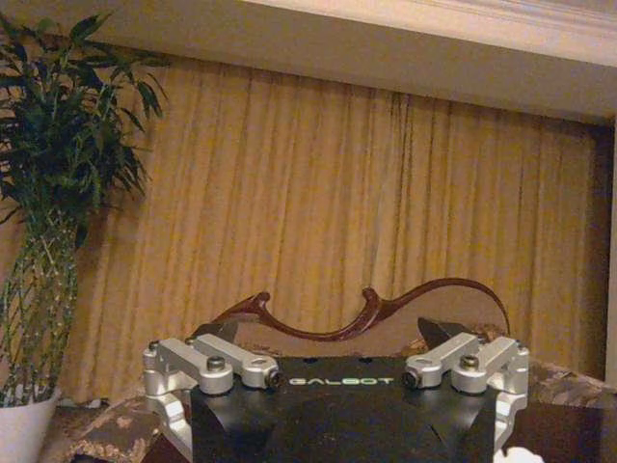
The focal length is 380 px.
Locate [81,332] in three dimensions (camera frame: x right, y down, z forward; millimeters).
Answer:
(-1392, 589, 2299)

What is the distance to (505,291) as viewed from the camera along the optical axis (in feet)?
8.697

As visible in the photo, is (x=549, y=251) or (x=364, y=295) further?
(x=549, y=251)

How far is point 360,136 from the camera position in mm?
2604

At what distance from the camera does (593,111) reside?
2496 mm

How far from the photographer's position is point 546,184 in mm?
2752

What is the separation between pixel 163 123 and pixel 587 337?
3.289 m

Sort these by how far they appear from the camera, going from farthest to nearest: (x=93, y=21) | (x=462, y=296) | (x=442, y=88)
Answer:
(x=442, y=88), (x=462, y=296), (x=93, y=21)

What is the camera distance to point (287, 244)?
8.199 feet

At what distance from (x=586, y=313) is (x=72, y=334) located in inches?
135.79

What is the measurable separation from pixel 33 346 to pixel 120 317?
2.073ft

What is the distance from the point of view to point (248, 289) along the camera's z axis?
2450mm

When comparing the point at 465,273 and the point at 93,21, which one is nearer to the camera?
the point at 93,21

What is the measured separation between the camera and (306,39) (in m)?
2.058

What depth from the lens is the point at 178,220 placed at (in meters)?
2.430

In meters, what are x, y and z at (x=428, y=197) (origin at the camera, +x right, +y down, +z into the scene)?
(0.828, -0.269, 2.636)

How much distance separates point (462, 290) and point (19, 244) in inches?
100.46

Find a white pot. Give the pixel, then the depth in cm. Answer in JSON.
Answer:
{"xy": [22, 428], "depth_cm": 158.7}
